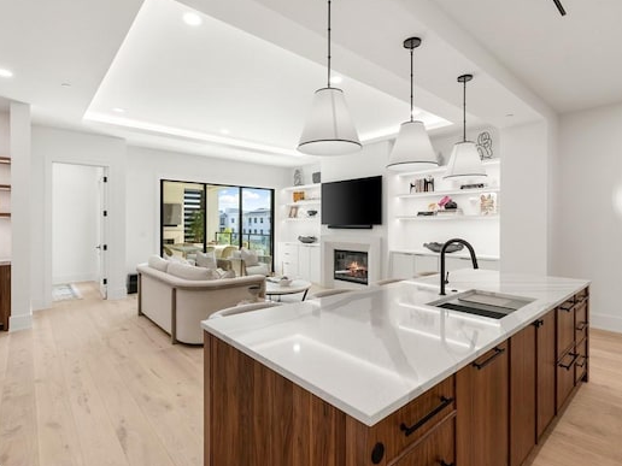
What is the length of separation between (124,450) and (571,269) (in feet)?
17.1

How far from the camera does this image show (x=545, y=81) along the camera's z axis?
11.6ft

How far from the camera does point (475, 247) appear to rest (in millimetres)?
5589

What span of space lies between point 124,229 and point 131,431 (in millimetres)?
4310

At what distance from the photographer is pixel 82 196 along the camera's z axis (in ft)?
24.5

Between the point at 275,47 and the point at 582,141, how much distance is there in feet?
13.3

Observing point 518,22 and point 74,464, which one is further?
point 518,22

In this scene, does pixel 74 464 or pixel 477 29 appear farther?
pixel 477 29

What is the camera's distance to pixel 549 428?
7.45 ft

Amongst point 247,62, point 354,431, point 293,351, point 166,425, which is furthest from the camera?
point 247,62

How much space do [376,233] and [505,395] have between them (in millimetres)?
4807

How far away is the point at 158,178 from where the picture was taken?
6.75 m

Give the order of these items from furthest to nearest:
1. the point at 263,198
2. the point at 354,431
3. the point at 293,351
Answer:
the point at 263,198 > the point at 293,351 > the point at 354,431

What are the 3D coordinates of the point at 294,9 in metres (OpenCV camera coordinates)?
(-0.10, -1.33, 2.01)

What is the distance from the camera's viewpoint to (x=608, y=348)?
3716mm

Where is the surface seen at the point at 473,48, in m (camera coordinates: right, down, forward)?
(1.26, -1.44, 2.69)

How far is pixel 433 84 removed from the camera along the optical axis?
3.12 metres

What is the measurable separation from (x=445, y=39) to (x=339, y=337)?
2190mm

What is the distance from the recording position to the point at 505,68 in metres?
3.21

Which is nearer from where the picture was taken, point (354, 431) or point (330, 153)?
point (354, 431)

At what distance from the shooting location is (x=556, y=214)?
178 inches

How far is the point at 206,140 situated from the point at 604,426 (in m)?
6.27

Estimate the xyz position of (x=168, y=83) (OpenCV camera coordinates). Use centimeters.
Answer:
(-167, -174, 391)
